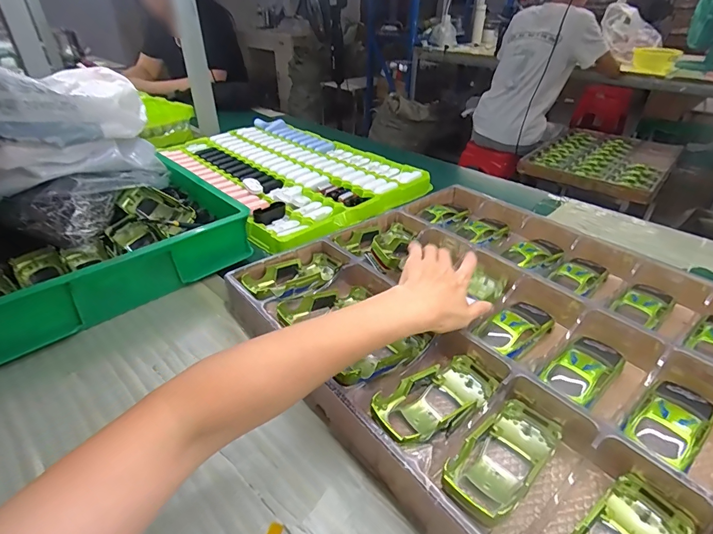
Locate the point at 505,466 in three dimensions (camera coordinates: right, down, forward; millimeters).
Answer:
(129, 172, 344)

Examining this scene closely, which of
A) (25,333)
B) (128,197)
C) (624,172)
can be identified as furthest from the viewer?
(624,172)

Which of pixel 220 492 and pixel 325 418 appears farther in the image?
pixel 325 418

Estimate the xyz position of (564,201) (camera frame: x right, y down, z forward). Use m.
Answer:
(0.425, -0.134, 0.811)

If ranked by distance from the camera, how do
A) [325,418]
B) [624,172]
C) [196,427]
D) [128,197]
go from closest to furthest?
[196,427], [325,418], [128,197], [624,172]

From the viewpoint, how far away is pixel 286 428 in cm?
37.8

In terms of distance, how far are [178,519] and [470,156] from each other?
2.183 m

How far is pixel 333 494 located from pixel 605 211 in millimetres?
728

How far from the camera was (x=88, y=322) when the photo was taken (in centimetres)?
47.7

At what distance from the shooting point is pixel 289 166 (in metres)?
0.886

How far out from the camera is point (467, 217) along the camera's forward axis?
68.0 centimetres

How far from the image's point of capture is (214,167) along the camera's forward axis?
2.910 feet

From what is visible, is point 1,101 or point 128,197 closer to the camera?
point 1,101

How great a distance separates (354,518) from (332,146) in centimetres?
86.6

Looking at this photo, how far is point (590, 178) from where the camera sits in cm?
145.9

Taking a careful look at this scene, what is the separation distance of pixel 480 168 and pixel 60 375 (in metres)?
2.101

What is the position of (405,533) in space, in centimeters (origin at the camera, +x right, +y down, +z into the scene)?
(3.8, 20.3, 30.4)

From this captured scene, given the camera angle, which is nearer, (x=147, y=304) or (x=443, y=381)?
(x=443, y=381)

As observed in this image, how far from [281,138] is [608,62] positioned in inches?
64.15

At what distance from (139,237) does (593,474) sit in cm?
61.8

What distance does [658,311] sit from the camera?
0.470 metres

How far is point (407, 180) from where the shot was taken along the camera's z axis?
814 mm

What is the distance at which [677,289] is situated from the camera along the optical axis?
51.3cm
